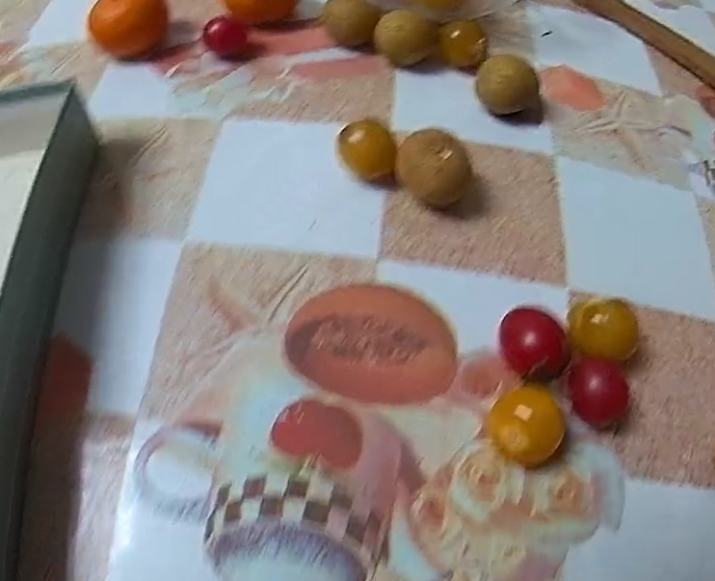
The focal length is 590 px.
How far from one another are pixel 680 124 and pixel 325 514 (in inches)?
9.55

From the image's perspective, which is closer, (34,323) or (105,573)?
(105,573)

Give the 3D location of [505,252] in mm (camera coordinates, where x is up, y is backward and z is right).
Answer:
(14, -205, 52)

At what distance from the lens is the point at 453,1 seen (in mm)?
251

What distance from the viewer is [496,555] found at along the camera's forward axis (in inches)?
6.02

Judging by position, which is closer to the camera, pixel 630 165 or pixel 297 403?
pixel 297 403

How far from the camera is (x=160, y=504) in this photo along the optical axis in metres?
0.156

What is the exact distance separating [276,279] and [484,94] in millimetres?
117

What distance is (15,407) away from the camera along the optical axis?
15.5 cm

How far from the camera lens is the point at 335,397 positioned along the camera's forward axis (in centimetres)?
17.5

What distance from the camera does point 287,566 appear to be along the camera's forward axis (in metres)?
0.149

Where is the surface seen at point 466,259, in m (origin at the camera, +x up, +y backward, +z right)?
(0.011, -0.202, 0.037)

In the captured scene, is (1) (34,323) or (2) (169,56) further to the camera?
(2) (169,56)

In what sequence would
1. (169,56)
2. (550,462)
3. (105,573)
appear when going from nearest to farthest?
1. (105,573)
2. (550,462)
3. (169,56)

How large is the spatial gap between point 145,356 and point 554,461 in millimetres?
131

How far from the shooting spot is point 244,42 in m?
0.250

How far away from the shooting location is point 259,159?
222 millimetres

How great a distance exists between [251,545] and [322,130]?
0.516ft

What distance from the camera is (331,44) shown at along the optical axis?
262mm

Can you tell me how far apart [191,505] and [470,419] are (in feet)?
0.283

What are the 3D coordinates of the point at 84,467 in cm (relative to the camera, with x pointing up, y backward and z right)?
(-5.1, -16.0, -8.3)

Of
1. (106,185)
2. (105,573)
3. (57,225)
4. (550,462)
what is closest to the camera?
(105,573)

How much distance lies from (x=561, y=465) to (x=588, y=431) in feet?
0.050
